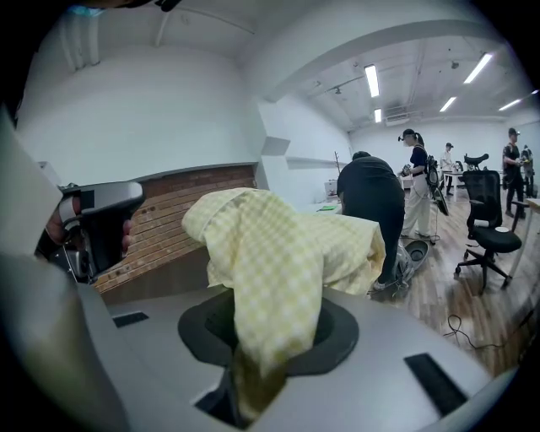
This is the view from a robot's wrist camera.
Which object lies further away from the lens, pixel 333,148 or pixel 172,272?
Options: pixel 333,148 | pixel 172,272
pixel 333,148
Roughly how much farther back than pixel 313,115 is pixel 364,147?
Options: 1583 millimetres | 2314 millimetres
1583 millimetres
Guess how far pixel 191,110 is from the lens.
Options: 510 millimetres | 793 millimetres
793 millimetres
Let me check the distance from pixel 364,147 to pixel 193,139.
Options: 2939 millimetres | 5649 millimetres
5649 millimetres
